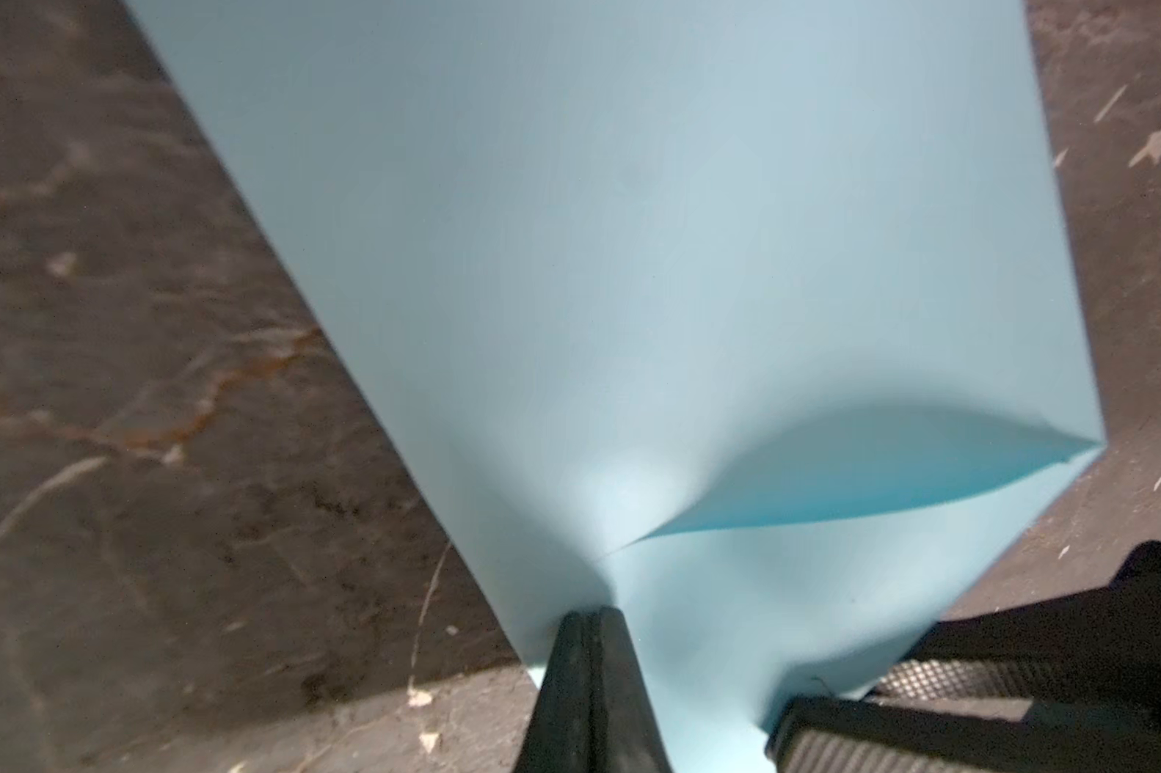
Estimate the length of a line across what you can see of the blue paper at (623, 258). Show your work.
True size ~ 11.2 cm
Endpoints: (374, 408), (1023, 19)
Size in pixels = sqrt((1023 - 374)**2 + (408 - 19)**2) = 757 px
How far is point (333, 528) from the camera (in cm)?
6.9
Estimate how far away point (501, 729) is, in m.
0.100
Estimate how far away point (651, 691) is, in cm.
9.4
